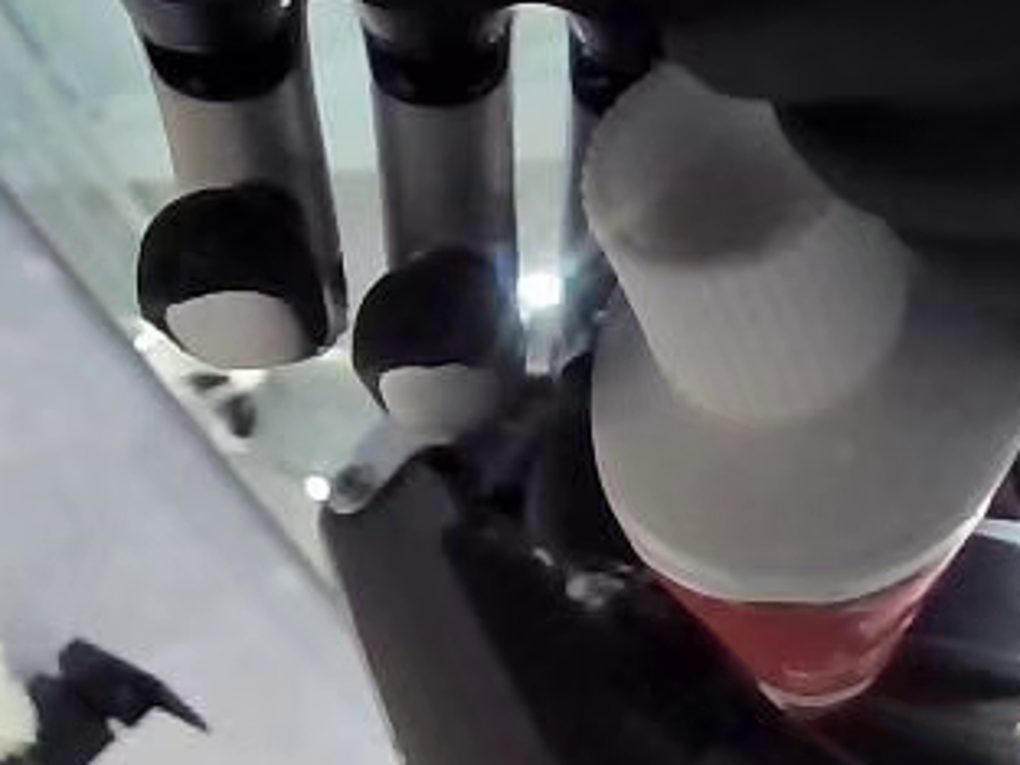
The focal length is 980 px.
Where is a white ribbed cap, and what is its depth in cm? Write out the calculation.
Position in the image: (760, 282)
Edge pixels: (602, 129), (858, 386)
Apparent size = √((858 − 602)² + (386 − 129)²) = 363 px
True size ≈ 3.9 cm
Distance = focal length × true size ÷ apparent size = 980 × 3.9 ÷ 363 = 10.5 cm
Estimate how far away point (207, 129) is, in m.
0.112
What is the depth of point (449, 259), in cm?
13.1
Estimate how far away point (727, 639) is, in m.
0.131
